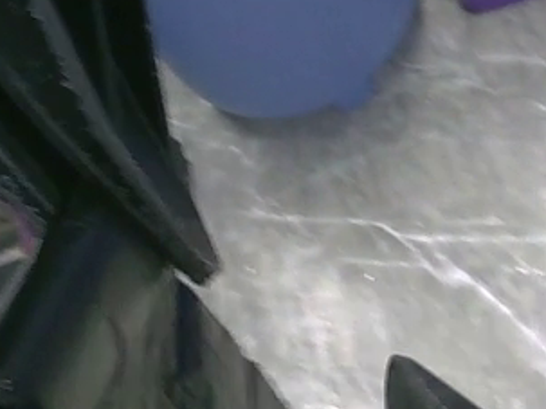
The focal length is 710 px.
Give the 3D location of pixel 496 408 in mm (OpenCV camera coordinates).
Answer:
(133, 121, 412)

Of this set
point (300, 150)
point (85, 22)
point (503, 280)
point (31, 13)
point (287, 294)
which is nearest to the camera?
point (31, 13)

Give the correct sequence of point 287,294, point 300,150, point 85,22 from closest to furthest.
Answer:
point 85,22, point 287,294, point 300,150

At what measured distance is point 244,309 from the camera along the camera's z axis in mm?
508

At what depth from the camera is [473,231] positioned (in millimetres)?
470

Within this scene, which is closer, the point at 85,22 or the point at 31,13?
the point at 31,13

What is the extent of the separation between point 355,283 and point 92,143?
371mm

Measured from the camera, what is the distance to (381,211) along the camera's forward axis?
503 millimetres

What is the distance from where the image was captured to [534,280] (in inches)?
17.30

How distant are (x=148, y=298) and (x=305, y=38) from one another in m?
0.361

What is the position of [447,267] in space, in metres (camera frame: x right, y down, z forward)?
(0.114, 0.042, 0.465)

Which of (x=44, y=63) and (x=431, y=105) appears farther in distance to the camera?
(x=431, y=105)

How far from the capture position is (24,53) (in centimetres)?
12.0

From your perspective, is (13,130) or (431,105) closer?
(13,130)

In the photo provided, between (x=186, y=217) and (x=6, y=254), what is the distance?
52.0 centimetres

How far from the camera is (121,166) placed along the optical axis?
134 millimetres

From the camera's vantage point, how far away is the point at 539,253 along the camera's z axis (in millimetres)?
446

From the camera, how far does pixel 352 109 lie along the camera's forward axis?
0.551m

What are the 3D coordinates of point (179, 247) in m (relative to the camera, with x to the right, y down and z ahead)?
(-0.019, 0.009, 0.146)

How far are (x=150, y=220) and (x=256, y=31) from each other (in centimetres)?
33.6

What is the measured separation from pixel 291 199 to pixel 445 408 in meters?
0.429

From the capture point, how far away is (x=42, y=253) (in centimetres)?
11.2

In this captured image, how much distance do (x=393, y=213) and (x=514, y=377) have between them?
0.461 ft
